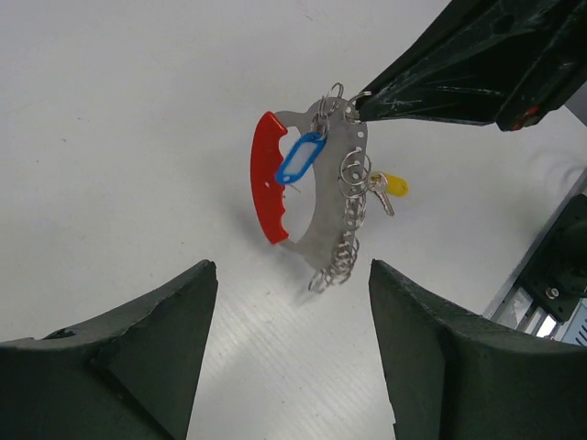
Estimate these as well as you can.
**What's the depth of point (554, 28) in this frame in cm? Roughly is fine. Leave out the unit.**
16

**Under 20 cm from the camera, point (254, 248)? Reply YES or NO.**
NO

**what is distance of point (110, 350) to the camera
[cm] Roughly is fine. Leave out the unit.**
6

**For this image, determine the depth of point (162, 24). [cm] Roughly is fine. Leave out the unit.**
41

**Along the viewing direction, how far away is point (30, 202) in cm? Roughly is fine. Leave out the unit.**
30

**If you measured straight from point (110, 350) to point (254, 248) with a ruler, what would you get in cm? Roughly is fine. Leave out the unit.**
28

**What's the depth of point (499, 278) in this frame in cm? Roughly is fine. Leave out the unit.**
41

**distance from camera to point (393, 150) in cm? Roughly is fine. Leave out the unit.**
44

